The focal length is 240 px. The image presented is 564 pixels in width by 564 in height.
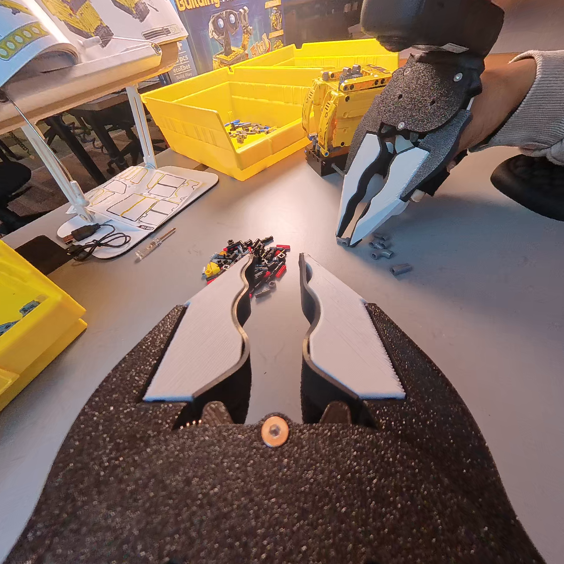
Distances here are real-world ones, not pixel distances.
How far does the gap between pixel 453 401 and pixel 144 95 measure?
0.623m

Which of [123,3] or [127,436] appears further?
[123,3]

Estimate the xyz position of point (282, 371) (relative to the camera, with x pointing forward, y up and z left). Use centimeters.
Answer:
(18.4, -6.9, 0.0)

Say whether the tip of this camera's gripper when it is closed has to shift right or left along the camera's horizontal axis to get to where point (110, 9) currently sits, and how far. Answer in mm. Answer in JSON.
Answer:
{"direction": "left", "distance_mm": 193}

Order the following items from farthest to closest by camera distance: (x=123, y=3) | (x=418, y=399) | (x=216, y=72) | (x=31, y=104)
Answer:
(x=216, y=72) > (x=123, y=3) > (x=31, y=104) > (x=418, y=399)

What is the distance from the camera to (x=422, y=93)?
0.194 metres

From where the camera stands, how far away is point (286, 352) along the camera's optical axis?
0.636 ft

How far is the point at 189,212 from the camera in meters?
0.353

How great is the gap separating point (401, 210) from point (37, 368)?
37.3 centimetres

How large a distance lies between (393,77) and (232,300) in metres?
0.251

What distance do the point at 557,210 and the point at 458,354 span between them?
20.4 centimetres

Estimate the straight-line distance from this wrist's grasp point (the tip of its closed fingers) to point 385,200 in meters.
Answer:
0.133

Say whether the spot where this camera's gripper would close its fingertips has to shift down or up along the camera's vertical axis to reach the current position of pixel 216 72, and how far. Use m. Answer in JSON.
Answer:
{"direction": "up", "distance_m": 0.438}

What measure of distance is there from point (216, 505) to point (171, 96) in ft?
2.119

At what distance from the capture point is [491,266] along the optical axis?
0.219 m

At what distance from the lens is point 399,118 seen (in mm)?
207

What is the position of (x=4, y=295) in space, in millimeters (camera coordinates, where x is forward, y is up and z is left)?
(282, -16, 331)

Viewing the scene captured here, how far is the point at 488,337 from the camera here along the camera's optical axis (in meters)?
0.179

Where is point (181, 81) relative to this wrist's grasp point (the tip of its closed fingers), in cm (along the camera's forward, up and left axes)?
(34.6, 40.8, 21.3)

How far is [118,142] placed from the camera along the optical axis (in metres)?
2.559

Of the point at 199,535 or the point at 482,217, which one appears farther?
the point at 482,217

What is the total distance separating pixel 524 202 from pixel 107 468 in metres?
0.391

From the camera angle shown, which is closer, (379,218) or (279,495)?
(279,495)

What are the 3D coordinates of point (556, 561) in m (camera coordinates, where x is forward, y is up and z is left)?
(0.110, -0.130, -0.127)

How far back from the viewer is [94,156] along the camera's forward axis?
8.301 feet

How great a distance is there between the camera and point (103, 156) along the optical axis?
8.256ft

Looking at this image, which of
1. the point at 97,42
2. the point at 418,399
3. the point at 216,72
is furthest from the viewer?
the point at 216,72
